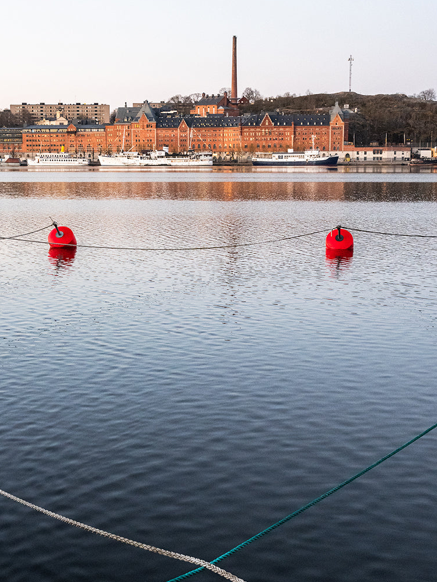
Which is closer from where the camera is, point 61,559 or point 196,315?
point 61,559

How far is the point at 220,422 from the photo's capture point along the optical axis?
1278 centimetres

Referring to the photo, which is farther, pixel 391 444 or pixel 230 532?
pixel 391 444

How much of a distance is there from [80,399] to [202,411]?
2496mm

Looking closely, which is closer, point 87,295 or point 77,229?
point 87,295

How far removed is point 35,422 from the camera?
1265cm

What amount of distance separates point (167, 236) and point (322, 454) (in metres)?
33.3

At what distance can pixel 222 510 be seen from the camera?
31.0ft

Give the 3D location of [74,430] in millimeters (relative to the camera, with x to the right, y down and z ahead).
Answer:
(-2533, 2461, 12229)

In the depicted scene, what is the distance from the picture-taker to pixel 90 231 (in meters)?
47.4

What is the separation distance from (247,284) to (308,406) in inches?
549

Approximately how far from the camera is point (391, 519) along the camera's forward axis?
9.32 meters

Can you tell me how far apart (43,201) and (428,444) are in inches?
2677

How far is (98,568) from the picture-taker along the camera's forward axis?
8015 mm

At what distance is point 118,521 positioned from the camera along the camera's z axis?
9.08 m

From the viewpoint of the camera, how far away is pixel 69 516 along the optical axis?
30.3 ft

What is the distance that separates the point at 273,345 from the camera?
714 inches

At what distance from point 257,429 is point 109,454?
2.77 metres

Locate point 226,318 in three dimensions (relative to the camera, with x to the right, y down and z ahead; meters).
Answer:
(0.23, 0.85, 21.22)

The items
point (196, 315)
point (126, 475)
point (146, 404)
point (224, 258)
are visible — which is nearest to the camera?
point (126, 475)

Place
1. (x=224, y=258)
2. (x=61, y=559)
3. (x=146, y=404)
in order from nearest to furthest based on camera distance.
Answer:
(x=61, y=559) → (x=146, y=404) → (x=224, y=258)

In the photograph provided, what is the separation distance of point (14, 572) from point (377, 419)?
7.38 m

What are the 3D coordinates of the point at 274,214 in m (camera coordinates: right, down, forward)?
(4.77, -6.52, 60.08)
